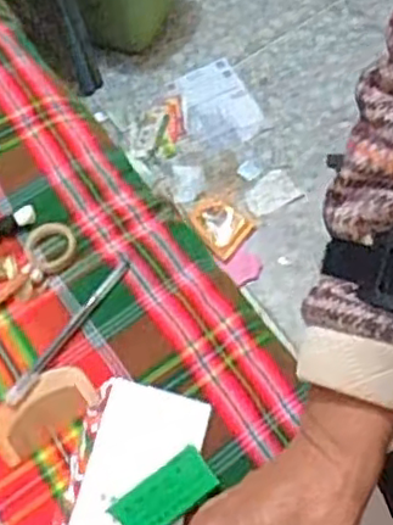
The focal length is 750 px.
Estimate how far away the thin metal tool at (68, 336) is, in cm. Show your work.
Opposite edges: (128, 264), (7, 405)
Real size across the line of sight ≈ 15.3 cm
Size in pixels = √((128 - 7)² + (405 - 264)²) = 186 px
Distance from the camera = focal length × real size / size in pixels = 750 × 15.3 / 186 = 61.7 cm
